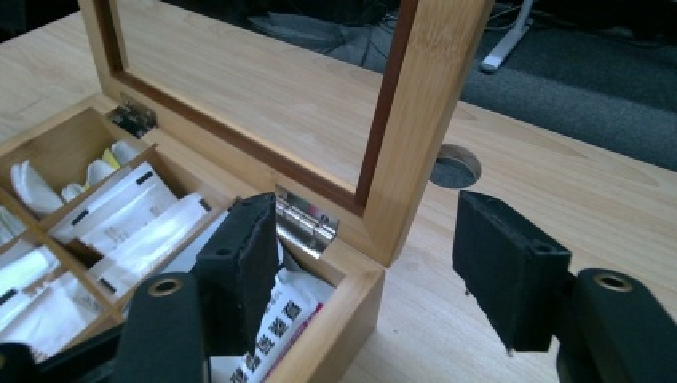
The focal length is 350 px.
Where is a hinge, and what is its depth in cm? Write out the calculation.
Location: (307, 227)
Edge pixels: (289, 239), (310, 205)
Size in the image = sqrt((310 - 289)**2 + (239 - 205)**2) = 40 px
Physical size ~ 1.9 cm
Distance from the camera = focal length * physical size / size in the image = 350 * 1.9 / 40 = 16.6 cm
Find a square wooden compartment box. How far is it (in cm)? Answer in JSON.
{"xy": [278, 117], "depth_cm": 32.7}
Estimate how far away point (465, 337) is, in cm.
19.9
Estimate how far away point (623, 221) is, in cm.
24.4
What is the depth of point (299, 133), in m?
0.313
